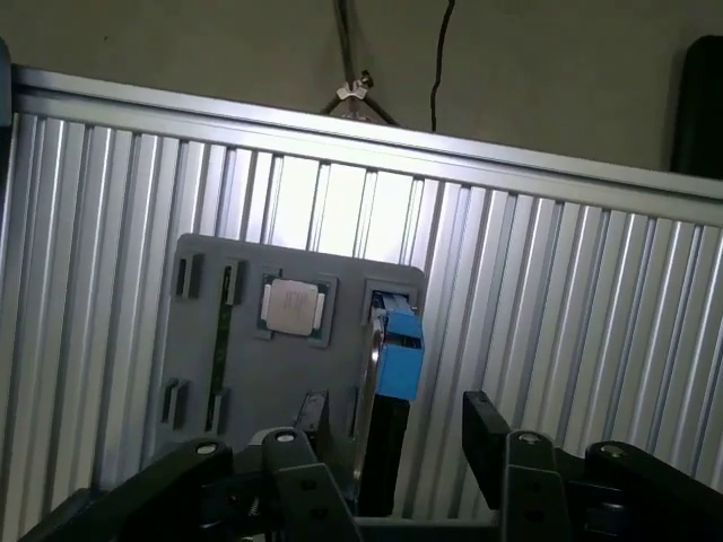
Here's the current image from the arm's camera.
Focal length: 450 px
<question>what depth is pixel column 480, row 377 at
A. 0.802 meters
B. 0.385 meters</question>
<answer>B</answer>
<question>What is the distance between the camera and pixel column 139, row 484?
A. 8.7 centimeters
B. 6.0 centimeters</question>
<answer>A</answer>
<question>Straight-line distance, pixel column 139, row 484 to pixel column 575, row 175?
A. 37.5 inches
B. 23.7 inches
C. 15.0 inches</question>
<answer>C</answer>
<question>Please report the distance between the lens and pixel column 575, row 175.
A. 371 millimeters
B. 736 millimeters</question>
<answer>A</answer>
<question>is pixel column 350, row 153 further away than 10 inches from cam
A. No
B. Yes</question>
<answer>B</answer>
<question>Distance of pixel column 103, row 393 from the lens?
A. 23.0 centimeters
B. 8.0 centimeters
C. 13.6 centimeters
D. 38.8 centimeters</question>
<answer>D</answer>
